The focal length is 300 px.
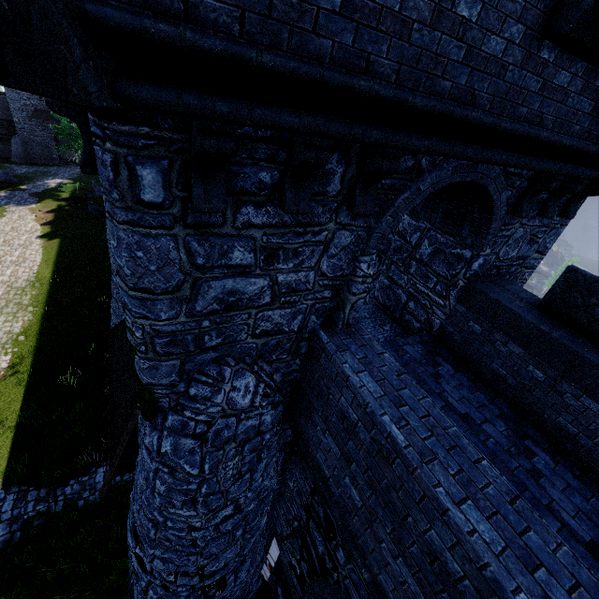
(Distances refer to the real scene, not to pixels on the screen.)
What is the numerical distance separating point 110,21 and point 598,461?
26.1 ft

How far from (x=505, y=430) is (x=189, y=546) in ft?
21.4

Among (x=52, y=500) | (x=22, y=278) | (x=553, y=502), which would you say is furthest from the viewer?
(x=22, y=278)

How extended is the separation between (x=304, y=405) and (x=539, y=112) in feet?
18.6

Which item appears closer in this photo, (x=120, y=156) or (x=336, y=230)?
(x=120, y=156)

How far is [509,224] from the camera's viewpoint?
6.11 meters

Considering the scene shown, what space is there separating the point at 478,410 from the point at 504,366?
3.45ft

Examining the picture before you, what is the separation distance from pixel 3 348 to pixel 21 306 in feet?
12.5

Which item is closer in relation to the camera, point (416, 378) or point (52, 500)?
point (416, 378)

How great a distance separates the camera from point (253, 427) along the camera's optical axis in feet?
17.0

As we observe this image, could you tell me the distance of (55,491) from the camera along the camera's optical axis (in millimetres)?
11516

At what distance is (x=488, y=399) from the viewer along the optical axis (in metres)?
6.01

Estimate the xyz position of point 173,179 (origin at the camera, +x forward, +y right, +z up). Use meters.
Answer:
(2.89, -1.21, 1.16)

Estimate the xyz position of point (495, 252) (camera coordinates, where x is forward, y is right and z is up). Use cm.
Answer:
(652, 427, 103)

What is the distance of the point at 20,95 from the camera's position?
36344mm

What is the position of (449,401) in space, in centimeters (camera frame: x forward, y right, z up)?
(577, 290, -198)

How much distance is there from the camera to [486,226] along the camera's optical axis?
5.82m

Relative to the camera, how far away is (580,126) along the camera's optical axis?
448cm

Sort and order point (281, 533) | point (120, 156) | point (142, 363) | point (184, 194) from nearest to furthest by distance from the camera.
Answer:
point (120, 156), point (184, 194), point (142, 363), point (281, 533)

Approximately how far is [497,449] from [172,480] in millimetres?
5415

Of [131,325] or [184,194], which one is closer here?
[184,194]

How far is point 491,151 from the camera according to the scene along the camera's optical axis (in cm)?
407

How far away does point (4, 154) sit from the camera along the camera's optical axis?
39531mm
